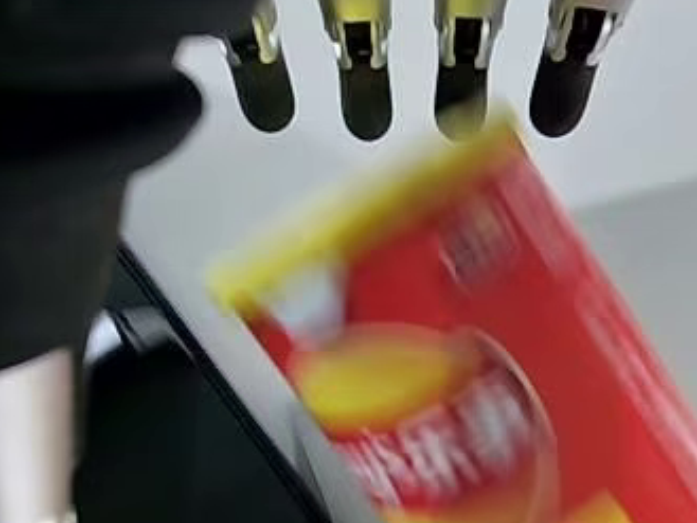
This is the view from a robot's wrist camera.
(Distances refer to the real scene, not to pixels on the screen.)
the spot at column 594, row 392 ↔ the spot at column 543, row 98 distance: 75 millimetres
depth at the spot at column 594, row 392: 107 millimetres
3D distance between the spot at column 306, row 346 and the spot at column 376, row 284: 16 millimetres
